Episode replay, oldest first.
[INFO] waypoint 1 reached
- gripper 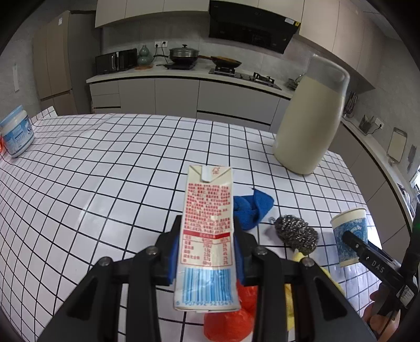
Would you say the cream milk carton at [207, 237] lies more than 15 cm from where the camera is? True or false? False.
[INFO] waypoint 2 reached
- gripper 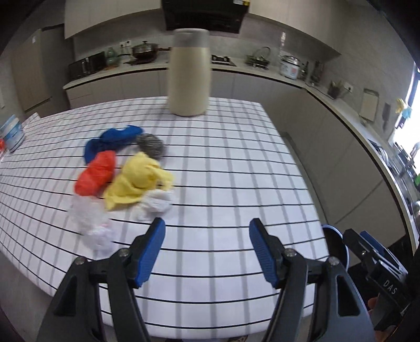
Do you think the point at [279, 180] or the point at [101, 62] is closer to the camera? The point at [279, 180].
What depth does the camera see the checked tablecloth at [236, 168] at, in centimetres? 32.3 cm.
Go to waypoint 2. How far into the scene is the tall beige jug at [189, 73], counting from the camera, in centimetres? 35.0 cm.
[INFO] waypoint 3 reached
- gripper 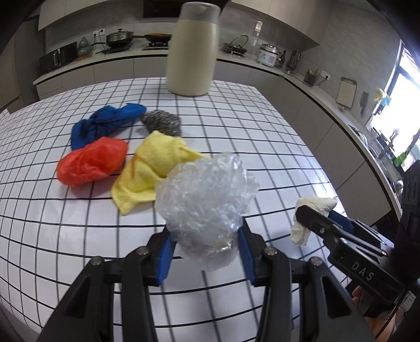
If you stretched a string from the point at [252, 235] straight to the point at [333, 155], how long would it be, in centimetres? 146.1 cm.
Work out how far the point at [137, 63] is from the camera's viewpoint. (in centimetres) 113.1 cm.
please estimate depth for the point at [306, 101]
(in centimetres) 123.8 cm.
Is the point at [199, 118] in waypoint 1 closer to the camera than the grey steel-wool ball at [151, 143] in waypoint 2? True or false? False.
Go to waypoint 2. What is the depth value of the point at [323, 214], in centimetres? 123.3 cm.
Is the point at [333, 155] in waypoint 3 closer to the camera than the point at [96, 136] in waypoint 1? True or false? False.
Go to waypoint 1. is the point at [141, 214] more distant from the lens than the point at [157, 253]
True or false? True.
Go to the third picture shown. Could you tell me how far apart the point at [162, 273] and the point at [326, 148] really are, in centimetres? 155.4 cm.
